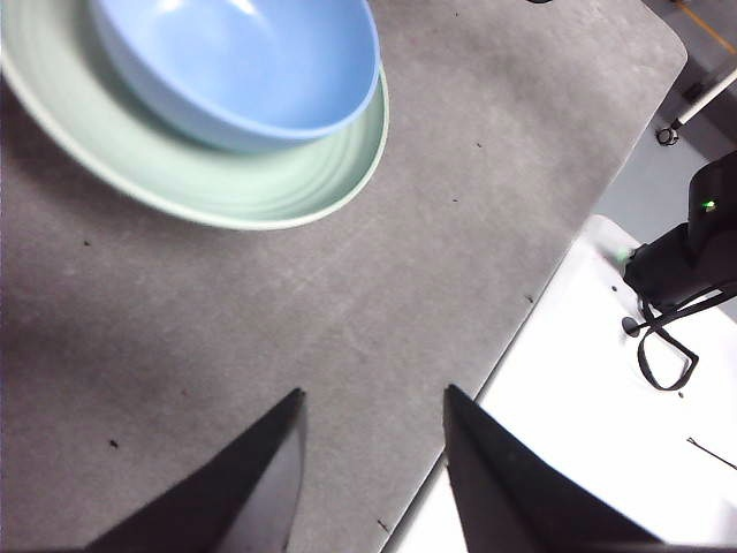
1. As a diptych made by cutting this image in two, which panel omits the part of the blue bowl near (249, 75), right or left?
right
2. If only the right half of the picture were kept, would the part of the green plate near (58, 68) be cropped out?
yes
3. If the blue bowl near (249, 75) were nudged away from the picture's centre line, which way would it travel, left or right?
left
